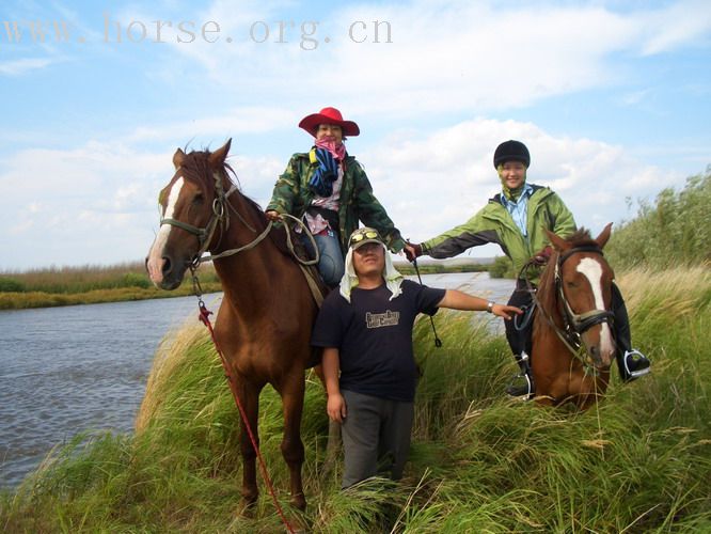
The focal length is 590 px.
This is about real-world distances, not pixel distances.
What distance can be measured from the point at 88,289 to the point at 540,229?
3064 centimetres

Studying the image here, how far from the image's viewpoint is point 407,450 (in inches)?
140

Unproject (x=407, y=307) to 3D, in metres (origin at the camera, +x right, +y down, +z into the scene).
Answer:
(0.31, 0.24, 3.54)

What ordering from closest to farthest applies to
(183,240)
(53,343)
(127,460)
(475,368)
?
(183,240)
(127,460)
(475,368)
(53,343)

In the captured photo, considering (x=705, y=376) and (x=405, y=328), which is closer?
(x=405, y=328)

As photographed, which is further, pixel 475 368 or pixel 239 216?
pixel 475 368

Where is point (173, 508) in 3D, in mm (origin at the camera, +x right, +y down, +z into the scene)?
(-1220, 1620, 3934)

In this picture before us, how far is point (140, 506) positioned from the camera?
153 inches

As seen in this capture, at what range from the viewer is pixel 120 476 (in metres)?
4.12

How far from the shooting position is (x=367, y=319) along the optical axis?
3.48 metres

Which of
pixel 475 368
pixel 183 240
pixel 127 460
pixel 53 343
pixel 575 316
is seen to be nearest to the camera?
pixel 183 240

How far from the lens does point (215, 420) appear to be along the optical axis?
197 inches

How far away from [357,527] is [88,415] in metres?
6.85

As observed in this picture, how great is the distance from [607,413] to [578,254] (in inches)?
39.7

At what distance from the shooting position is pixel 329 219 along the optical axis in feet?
14.8

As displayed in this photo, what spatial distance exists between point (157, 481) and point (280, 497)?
3.02 ft

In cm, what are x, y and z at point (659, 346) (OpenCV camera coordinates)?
(298, 78, 577)

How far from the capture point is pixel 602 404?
3898mm

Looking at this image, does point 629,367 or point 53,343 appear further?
point 53,343

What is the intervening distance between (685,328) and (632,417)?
3114mm

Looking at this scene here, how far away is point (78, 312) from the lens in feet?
82.4

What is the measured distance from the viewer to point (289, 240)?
13.2ft

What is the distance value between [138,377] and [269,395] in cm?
724
